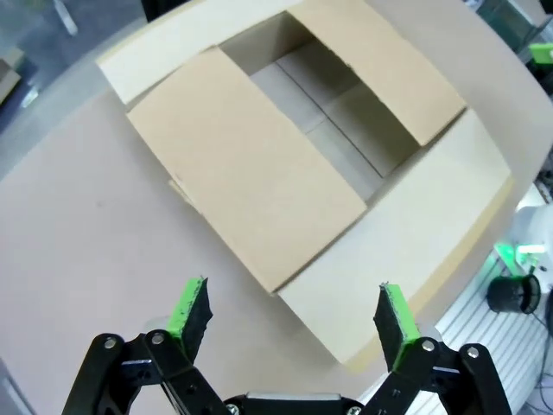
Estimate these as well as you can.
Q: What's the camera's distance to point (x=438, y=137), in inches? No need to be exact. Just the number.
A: 13
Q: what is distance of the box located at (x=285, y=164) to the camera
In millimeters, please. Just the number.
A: 306
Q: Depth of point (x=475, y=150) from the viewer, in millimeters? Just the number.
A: 335
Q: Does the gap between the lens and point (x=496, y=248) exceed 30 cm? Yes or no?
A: Yes
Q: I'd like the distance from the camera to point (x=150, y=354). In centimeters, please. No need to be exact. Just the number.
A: 9
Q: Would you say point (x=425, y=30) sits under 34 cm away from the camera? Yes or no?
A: No
